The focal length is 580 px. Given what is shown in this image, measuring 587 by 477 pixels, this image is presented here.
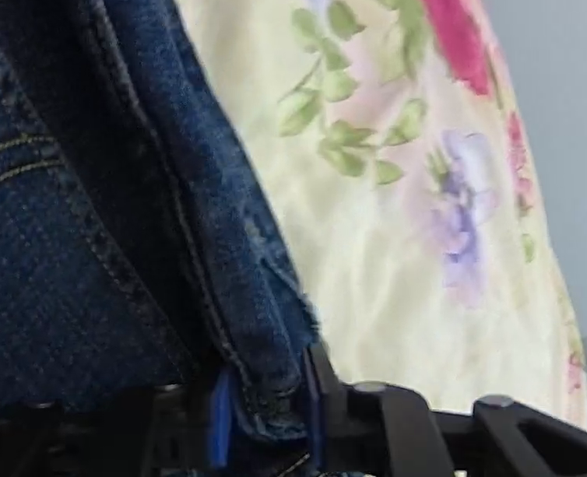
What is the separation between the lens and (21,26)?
0.10 m

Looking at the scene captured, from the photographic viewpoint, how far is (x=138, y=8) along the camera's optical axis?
11.3cm

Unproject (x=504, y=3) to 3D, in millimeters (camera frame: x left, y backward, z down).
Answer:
(-551, -1355, -605)

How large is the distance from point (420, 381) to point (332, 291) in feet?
0.26

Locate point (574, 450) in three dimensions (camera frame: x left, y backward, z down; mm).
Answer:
(-42, -76, 32)

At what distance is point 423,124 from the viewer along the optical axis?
298 mm

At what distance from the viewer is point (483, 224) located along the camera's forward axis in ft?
1.12

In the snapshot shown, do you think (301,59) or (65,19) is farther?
(301,59)

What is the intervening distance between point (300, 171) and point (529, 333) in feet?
0.86

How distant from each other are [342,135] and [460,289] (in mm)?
117

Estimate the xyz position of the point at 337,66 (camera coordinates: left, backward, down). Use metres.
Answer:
(-0.020, -0.250, -0.076)

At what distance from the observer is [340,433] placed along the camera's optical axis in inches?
3.76

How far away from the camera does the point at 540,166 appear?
152.1 cm

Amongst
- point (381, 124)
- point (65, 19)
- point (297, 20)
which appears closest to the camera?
point (65, 19)

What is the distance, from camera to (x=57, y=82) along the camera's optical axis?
0.363 feet

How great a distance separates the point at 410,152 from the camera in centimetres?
28.5

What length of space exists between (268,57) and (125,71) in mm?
108

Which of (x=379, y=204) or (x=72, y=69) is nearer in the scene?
(x=72, y=69)

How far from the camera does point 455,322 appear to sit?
0.985 feet

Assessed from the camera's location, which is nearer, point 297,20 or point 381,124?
point 297,20

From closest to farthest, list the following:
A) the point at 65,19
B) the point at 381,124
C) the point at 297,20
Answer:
1. the point at 65,19
2. the point at 297,20
3. the point at 381,124

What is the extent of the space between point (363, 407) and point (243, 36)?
0.15 meters

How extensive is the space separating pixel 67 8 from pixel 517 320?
0.35m
